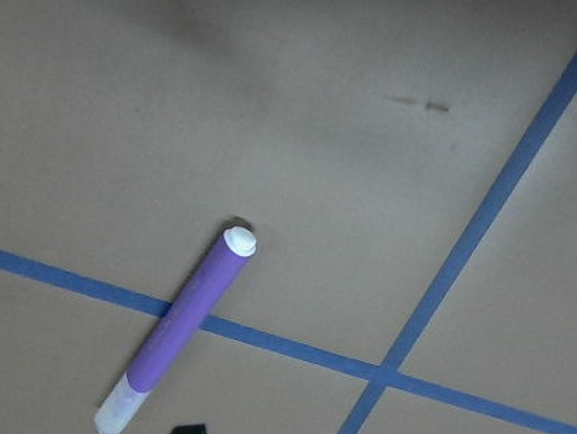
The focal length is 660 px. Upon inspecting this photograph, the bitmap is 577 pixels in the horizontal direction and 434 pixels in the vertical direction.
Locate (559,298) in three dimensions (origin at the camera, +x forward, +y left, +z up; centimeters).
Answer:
(30.9, -13.1, -3.9)

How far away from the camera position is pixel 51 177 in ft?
0.91

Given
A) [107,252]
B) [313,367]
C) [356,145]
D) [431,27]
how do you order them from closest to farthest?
[431,27] → [356,145] → [107,252] → [313,367]

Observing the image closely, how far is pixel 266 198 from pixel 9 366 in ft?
0.50

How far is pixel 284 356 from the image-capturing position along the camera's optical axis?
0.33 meters

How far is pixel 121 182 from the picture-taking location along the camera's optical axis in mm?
279

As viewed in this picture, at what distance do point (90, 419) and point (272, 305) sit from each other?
0.12 metres

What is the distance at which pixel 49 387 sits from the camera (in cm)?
33.4

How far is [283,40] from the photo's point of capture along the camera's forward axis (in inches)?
9.79

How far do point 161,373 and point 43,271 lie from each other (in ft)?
0.23

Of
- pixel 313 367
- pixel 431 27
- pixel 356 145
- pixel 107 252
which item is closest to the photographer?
pixel 431 27

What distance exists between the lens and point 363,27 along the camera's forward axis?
0.25 m

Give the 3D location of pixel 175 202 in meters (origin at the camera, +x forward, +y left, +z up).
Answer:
(0.283, 0.047, 0.006)

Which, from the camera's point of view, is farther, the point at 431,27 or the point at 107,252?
the point at 107,252

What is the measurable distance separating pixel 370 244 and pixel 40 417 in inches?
7.44

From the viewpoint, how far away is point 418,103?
261mm

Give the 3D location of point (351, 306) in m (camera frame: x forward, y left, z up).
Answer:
(0.311, -0.030, -0.042)

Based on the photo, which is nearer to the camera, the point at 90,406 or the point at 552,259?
the point at 552,259

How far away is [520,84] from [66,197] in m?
0.19

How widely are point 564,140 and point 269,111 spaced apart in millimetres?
124

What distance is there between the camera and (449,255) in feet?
0.97

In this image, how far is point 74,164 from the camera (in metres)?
0.27

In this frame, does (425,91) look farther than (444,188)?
No
